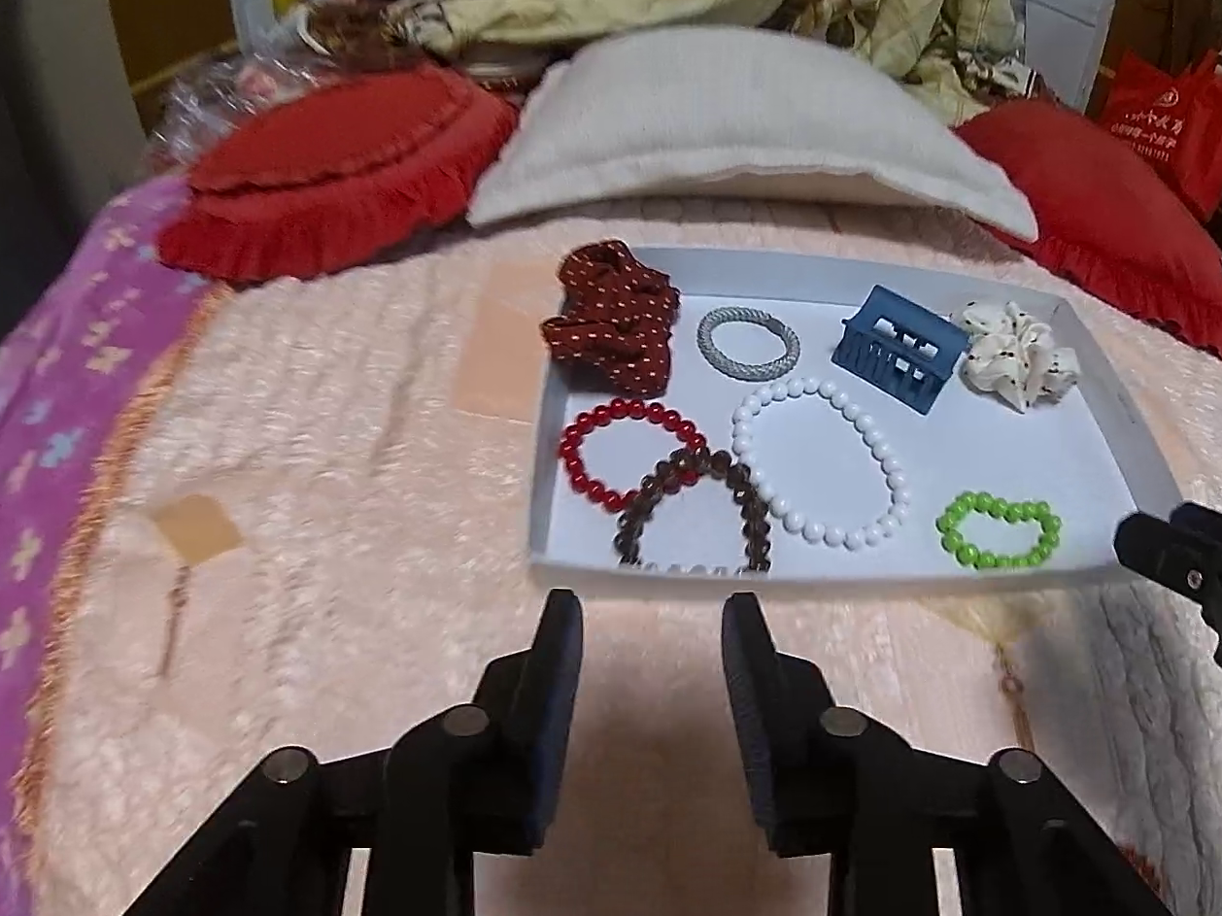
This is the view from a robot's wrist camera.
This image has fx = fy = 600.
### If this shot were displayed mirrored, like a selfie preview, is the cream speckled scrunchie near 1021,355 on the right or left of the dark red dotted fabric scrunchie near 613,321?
left

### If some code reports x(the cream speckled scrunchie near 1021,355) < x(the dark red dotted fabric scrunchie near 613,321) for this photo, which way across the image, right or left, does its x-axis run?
left

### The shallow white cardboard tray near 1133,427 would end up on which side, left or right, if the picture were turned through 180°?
left

